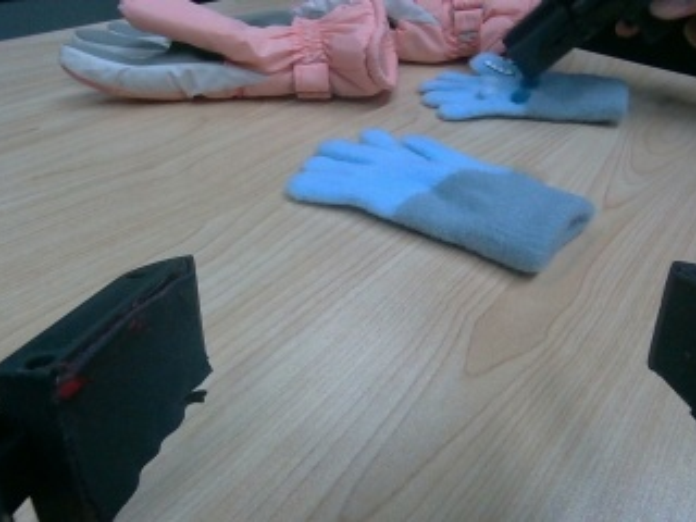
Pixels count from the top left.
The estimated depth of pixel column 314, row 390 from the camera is 14.7 cm.
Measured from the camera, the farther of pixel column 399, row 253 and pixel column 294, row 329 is pixel column 399, row 253.
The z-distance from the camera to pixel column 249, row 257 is 19.5 cm.
